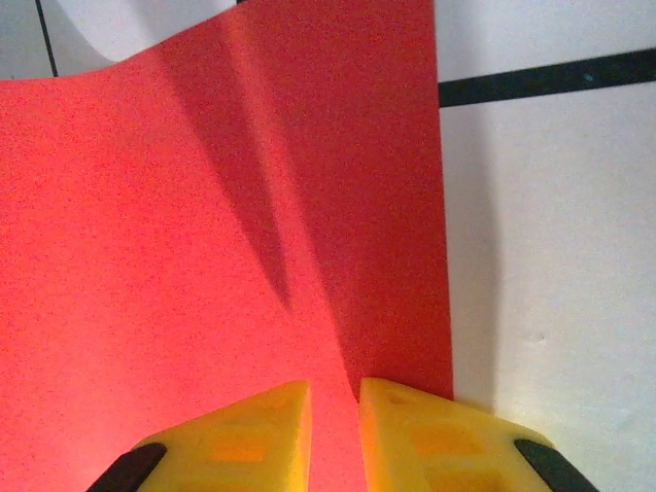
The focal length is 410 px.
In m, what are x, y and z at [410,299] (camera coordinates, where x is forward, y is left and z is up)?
(0.079, -0.016, -0.010)

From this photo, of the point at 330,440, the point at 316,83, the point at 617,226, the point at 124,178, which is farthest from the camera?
the point at 124,178

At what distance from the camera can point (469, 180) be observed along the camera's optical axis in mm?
67

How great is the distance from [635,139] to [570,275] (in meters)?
0.021

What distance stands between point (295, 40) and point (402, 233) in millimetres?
43

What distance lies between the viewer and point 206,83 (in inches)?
3.84

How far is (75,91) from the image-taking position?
0.127 meters

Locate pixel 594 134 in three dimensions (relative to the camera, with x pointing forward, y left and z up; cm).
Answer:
(5.5, -3.6, 1.5)

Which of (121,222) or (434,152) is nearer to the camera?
(434,152)

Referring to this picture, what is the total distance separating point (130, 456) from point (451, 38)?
81 mm

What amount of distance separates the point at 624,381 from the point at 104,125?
0.464 ft

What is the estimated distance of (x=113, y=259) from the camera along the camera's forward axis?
135mm

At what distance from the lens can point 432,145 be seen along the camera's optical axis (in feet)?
0.227

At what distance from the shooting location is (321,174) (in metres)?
0.084

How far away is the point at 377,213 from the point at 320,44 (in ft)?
0.110

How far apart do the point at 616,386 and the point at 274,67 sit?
0.084 m

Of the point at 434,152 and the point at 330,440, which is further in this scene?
the point at 330,440

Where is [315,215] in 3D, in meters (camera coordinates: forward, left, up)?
(0.088, 0.003, 0.007)

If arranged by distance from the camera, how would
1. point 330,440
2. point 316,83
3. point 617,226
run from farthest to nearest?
point 330,440 → point 316,83 → point 617,226

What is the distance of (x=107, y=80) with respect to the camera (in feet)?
0.390

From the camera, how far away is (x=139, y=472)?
0.186 ft

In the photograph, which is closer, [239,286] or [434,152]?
[434,152]

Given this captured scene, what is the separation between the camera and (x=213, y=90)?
0.316ft
